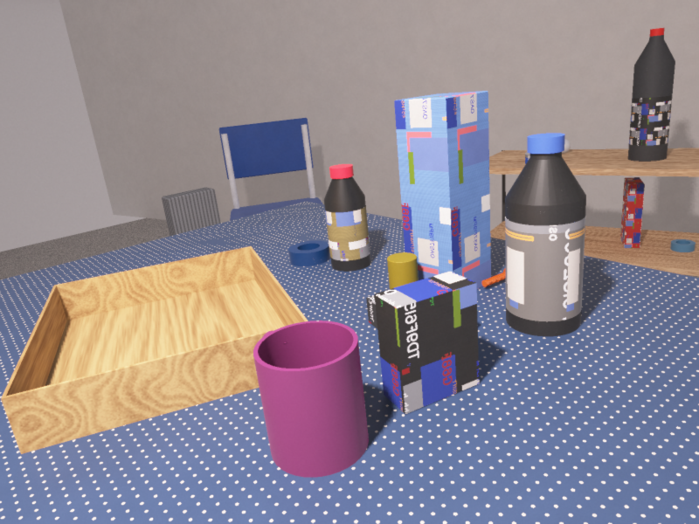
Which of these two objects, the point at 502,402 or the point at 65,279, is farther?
the point at 65,279

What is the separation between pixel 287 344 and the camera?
14.78 inches

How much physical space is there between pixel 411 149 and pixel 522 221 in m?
0.150

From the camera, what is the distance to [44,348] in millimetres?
504

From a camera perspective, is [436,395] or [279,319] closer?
[436,395]

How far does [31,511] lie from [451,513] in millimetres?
260

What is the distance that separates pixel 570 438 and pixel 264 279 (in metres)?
0.373

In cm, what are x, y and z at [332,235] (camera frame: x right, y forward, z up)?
(-2.2, 68.8, 3.4)

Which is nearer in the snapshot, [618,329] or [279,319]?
[618,329]

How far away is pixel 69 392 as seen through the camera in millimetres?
394

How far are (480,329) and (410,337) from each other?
15.4 centimetres

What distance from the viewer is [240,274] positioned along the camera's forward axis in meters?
0.683

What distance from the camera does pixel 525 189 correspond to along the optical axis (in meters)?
0.454

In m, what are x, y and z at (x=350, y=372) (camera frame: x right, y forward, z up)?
(0.001, 0.331, -0.069)

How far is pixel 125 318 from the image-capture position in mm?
613

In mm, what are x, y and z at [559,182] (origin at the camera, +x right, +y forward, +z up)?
(175, 444, 66)

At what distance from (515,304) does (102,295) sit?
0.466 metres

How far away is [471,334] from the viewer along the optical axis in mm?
401

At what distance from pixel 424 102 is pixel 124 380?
36.5cm

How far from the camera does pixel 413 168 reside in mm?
556

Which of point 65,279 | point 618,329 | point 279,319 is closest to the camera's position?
point 618,329

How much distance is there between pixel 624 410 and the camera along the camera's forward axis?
1.215 ft

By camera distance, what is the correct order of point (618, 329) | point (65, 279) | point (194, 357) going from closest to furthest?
1. point (194, 357)
2. point (618, 329)
3. point (65, 279)
